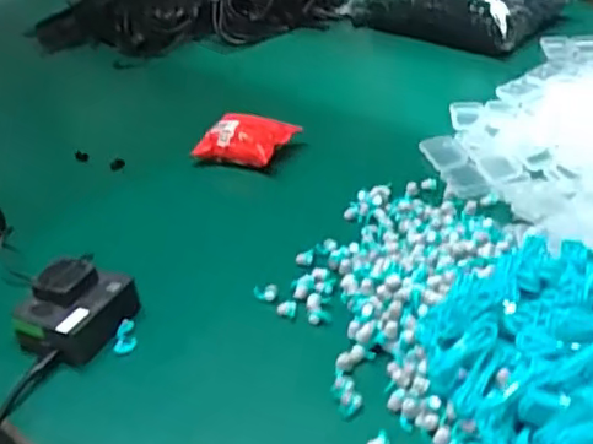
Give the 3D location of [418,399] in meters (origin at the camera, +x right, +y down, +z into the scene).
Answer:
(0.080, 0.117, 0.493)

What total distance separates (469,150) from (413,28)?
40.0cm

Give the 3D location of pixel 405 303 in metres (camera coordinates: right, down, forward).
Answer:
(0.080, 0.060, 0.549)

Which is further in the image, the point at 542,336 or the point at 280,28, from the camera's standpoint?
the point at 280,28

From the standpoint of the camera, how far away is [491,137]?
78.3 centimetres

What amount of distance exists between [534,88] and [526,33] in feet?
0.554

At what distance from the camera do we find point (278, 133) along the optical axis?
0.826 m

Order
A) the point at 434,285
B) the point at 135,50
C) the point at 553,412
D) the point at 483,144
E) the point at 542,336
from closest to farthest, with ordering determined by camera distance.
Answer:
the point at 553,412 < the point at 542,336 < the point at 434,285 < the point at 483,144 < the point at 135,50

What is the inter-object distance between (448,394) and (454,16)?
706 millimetres

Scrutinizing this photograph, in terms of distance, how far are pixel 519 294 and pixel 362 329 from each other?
11.6 centimetres

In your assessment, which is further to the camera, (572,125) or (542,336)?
(572,125)

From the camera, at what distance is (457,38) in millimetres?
1056

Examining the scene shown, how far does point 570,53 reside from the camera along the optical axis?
98.8cm

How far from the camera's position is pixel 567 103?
813mm

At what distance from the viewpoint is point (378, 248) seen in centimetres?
64.9

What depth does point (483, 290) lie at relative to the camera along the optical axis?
49.1 centimetres

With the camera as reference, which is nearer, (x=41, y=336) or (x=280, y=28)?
(x=41, y=336)

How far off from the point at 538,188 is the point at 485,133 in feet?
0.496

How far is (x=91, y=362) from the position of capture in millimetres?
581

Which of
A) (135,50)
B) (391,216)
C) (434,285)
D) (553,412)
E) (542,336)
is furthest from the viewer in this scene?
(135,50)

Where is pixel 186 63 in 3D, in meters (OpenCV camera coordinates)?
(-0.170, -0.245, 1.155)

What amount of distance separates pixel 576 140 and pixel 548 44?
12.33 inches

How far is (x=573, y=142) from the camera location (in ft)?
2.444
